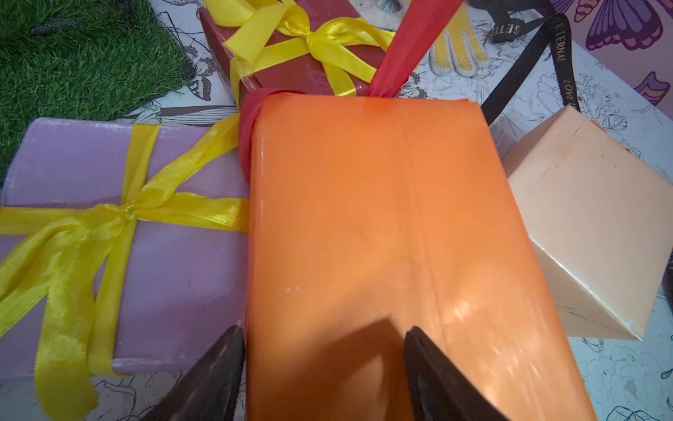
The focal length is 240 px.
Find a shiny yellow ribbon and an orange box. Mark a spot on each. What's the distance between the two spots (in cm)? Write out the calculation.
Shiny yellow ribbon: at (52, 265), depth ≈ 10.7 cm
Orange box: at (389, 237), depth ≈ 10.5 cm
Gap in the image plane ≈ 15.3 cm
Depth gap = 10.7 - 10.5 = 0.2 cm
Total distance = √(gap in the image plane² + depth gap²) = √(15.3² + 0.2²) = 15.3 cm
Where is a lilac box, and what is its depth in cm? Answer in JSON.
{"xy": [183, 297], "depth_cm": 11.8}
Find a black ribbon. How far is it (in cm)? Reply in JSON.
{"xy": [555, 35], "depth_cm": 38.7}
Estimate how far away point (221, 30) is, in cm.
17.7
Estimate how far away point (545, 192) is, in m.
0.195
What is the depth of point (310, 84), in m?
0.181
